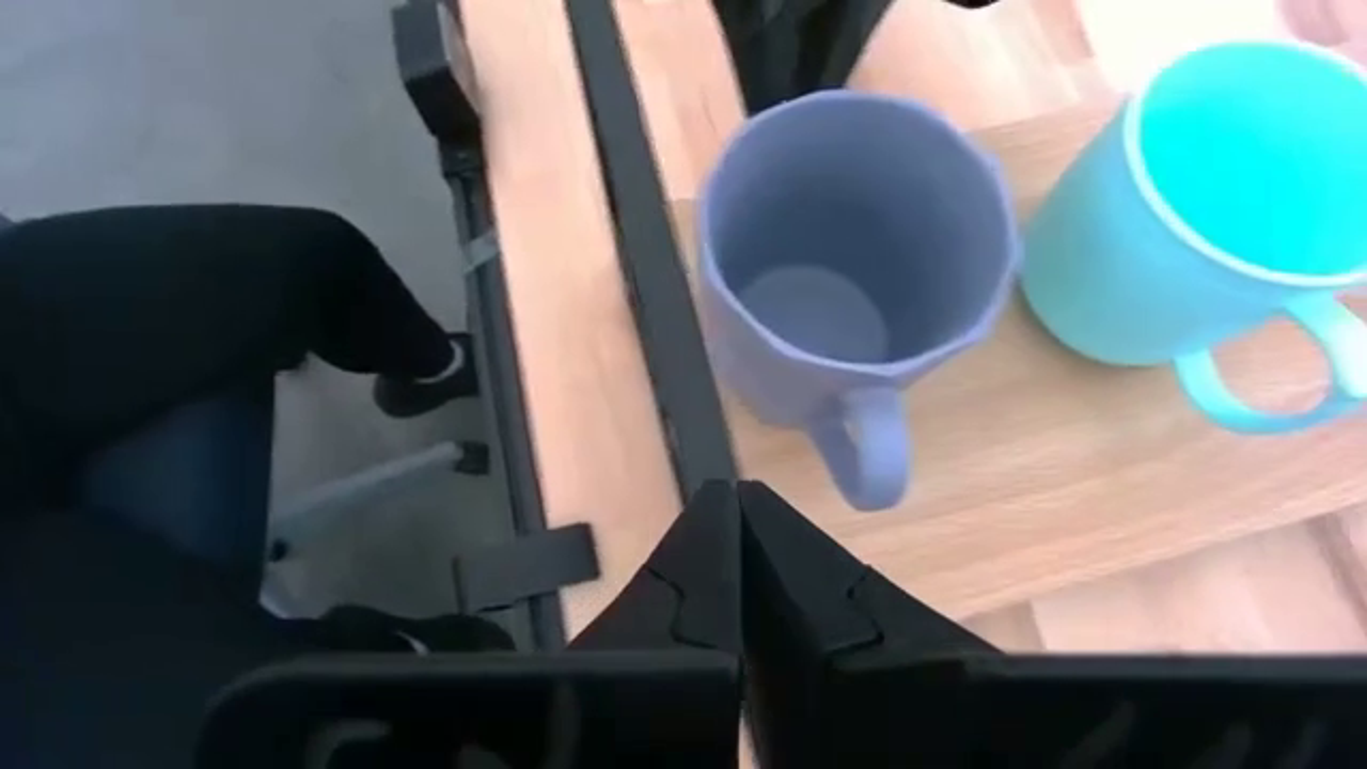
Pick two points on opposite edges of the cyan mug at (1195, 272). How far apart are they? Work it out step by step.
Physical size ≈ 11.9 cm
Edges: (1195, 52), (1195, 404)
Apparent size = 404 - 52 = 352 px
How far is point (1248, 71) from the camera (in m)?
0.21
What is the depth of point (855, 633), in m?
0.06
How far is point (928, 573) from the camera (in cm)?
26.8
